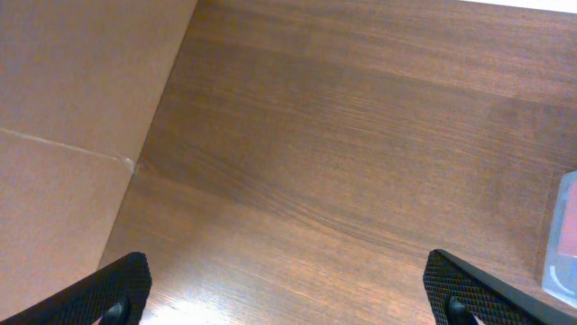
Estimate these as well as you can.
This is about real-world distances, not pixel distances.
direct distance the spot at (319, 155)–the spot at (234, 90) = 19.7 cm
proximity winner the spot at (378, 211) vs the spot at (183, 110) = the spot at (378, 211)
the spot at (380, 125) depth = 46.5 cm
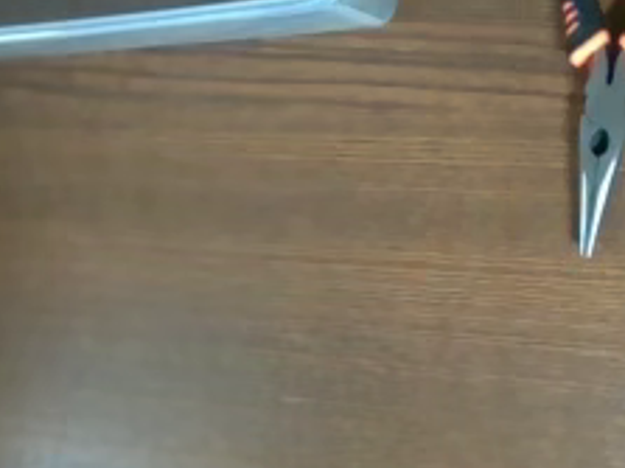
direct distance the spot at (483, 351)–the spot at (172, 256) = 15.1 cm
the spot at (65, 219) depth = 45.0 cm
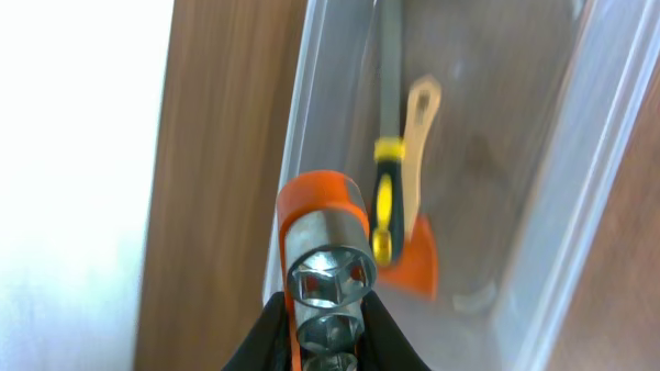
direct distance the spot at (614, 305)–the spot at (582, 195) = 8.9 cm
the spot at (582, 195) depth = 27.2 cm
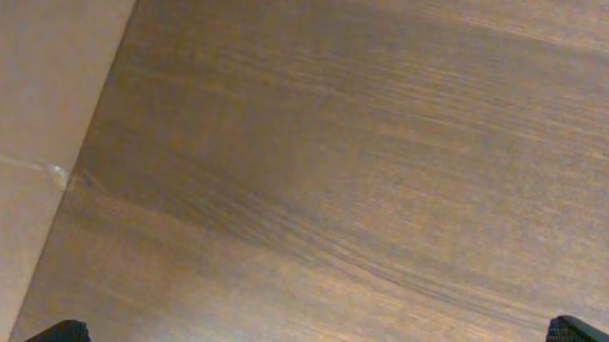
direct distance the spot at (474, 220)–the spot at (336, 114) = 17.1 cm
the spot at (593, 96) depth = 43.5 cm
